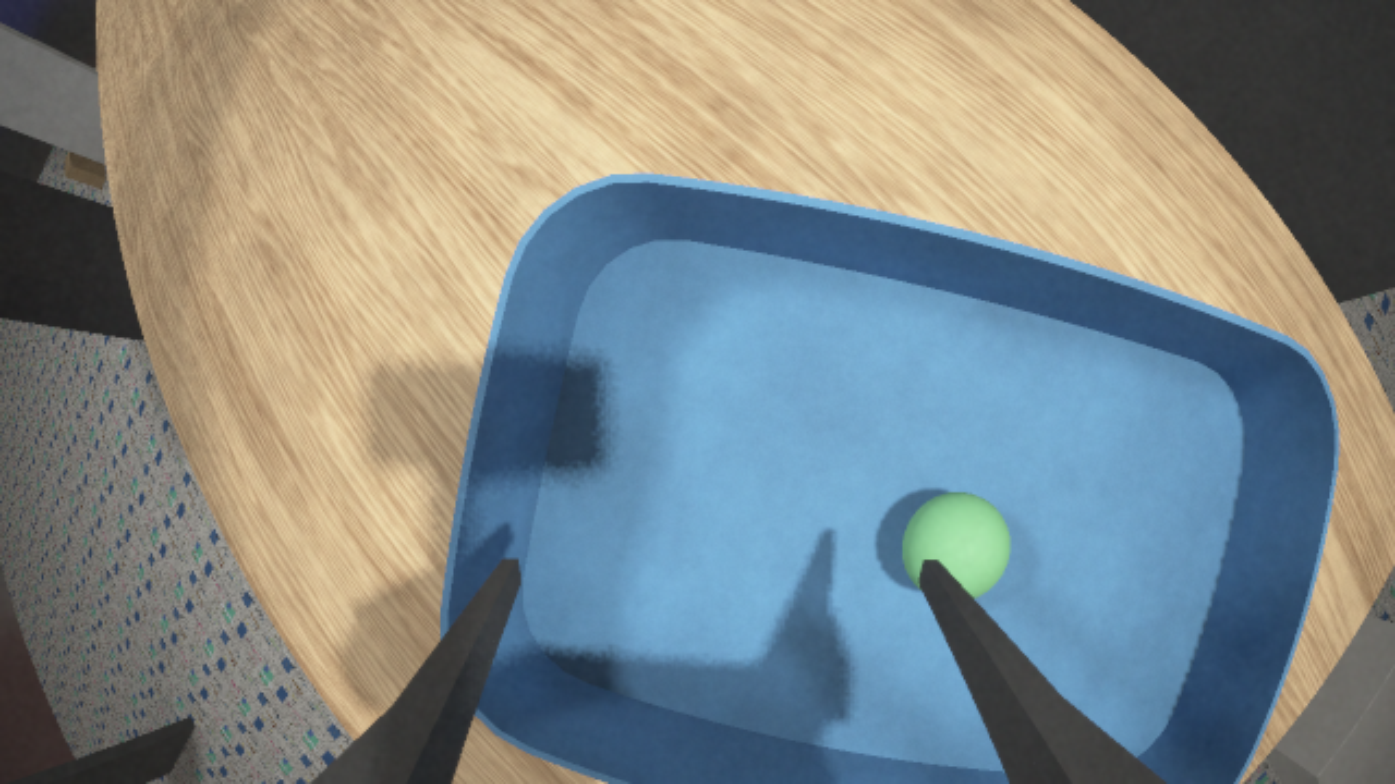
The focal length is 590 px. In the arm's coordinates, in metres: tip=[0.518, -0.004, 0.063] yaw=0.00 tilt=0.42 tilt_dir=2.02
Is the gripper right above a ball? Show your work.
Ball: pixel (957, 541)
Going straight down, the gripper lands at: (751, 527)
Offset right in the image ≈ 0.071 m
Offset up in the image ≈ 0.002 m
Image right, in the arm's axes = (cos(yaw), sin(yaw)) = (cos(0.00), sin(0.00)) = (1.000, 0.000)
Image up, in the arm's axes = (-sin(yaw), cos(yaw)) = (0.000, 1.000)
Move = offset right × image right + offset up × image up = 0.071 × (1.000, 0.000) + 0.002 × (0.000, 1.000) = (0.071, 0.002) m
New position = tip + move = (0.518, -0.004) + (0.071, 0.002) = (0.589, -0.002) m
Length of the move = √(0.071² + 0.002²) = 0.071 m
Lined up (within 0.02 m)? 0.071 ≥ 0.02, so no
